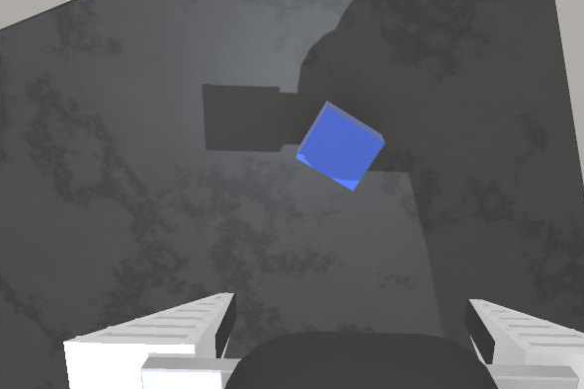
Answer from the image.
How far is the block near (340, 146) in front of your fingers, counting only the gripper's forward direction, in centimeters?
21.1 cm
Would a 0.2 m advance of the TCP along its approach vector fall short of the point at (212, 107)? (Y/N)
Y
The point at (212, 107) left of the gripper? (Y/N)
Y
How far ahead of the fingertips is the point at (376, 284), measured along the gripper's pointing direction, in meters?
0.258 m
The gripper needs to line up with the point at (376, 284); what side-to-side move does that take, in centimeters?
Right by 3.6 cm
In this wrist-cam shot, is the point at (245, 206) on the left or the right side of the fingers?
Left
